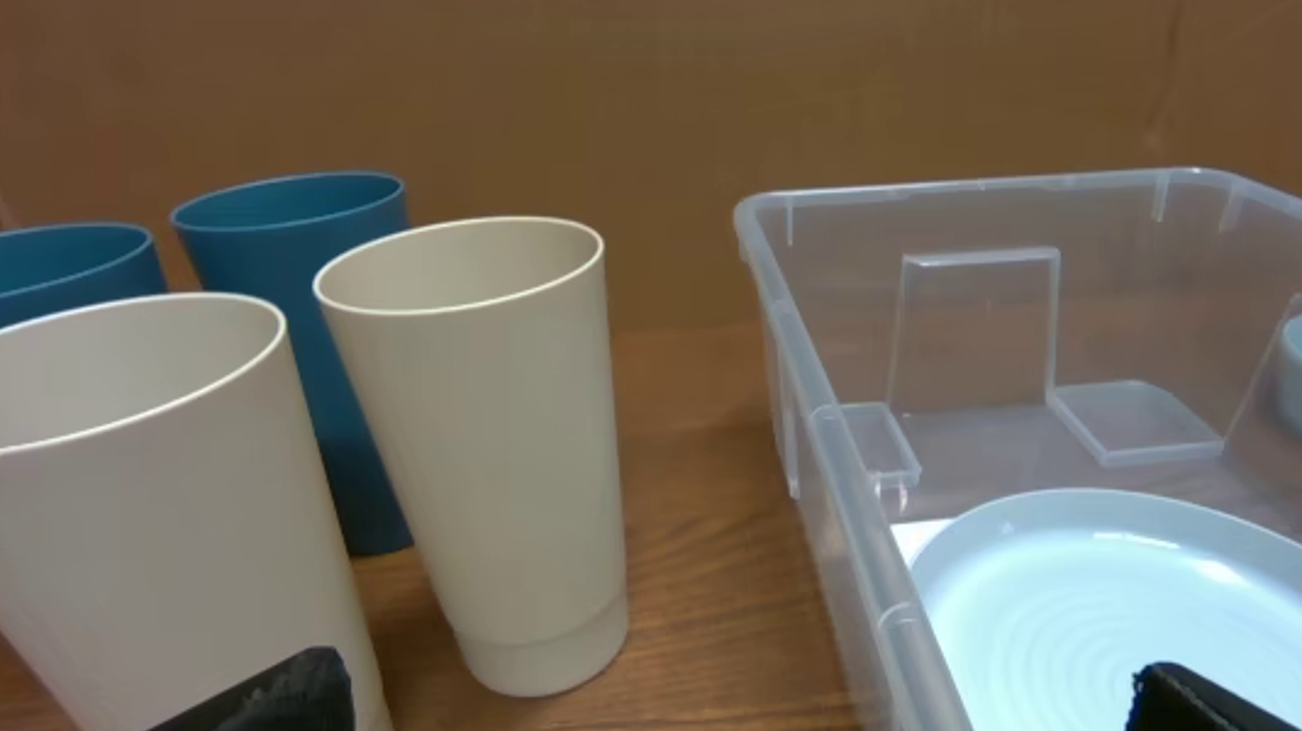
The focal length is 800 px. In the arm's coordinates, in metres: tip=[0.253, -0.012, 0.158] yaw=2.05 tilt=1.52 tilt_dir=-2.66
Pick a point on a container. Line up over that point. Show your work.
Container: at (1027, 322)
Where the gripper would land: below the image
Error right in the image: about 0.160 m
Error up in the image: about 0.364 m
Image right, in the arm's axes = (cos(yaw), sin(yaw)) = (cos(2.05), sin(2.05)) = (-0.461, 0.887)
Image up, in the arm's axes = (-sin(yaw), cos(yaw)) = (-0.887, -0.461)
Move = error right * image right + error up * image up = 0.160 * (-0.461, 0.887) + 0.364 * (-0.887, -0.461) = (-0.397, -0.026) m
Target = tip + move = (0.253, -0.012) + (-0.397, -0.026) = (-0.144, -0.038) m
Length of the move = sqrt((-0.397)^2 + (-0.026)^2) = 0.398 m
Lined up before moving (within 0.02 m)? 0.398 >= 0.02, so no
